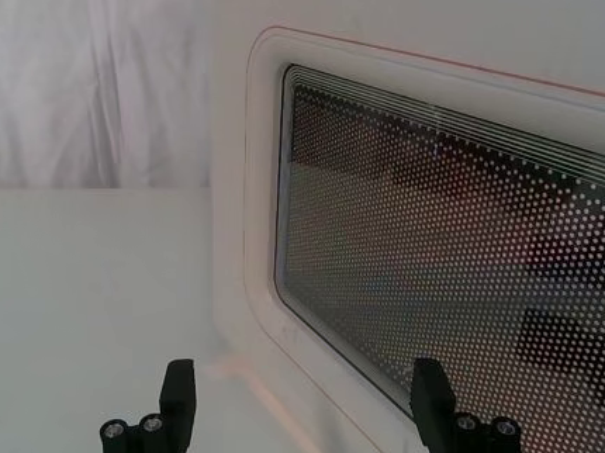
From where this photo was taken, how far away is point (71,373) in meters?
Approximately 0.344 meters
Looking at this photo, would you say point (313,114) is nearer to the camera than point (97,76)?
Yep
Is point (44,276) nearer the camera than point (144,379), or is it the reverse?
Point (144,379)
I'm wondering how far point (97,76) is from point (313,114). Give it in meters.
Approximately 0.457 meters
